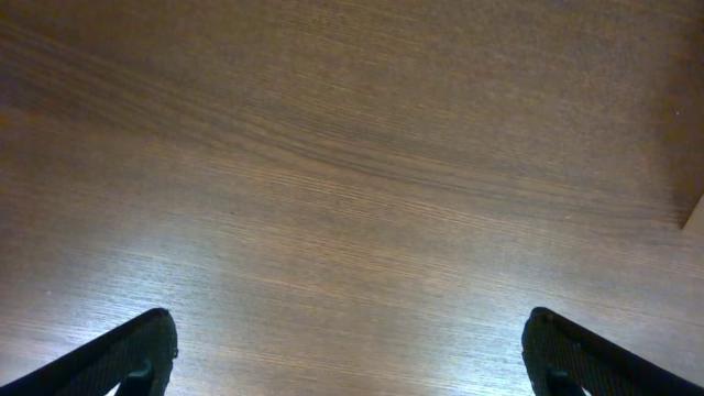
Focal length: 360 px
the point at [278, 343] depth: 31.6 cm
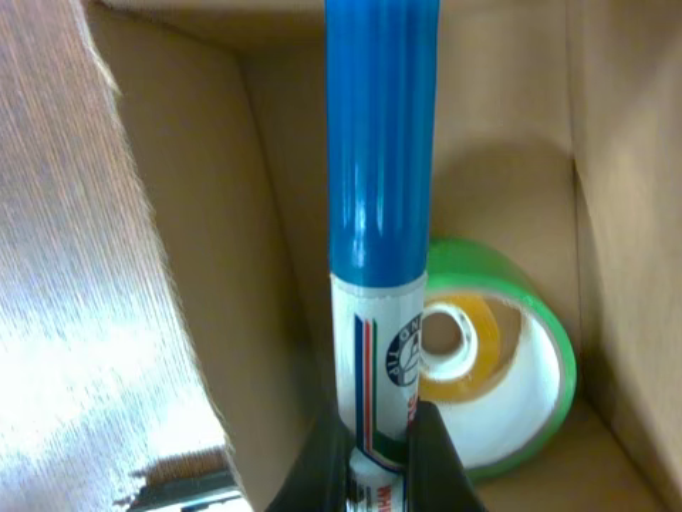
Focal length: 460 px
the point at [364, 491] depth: 8.5 cm
